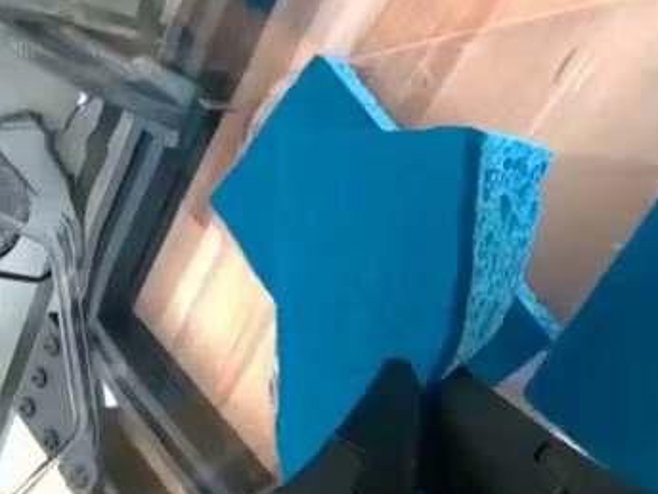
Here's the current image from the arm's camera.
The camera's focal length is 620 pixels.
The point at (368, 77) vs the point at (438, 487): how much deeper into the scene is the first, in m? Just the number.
0.100
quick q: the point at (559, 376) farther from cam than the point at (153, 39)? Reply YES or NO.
NO.
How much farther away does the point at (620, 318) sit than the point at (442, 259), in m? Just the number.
0.023
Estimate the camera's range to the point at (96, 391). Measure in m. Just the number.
0.256
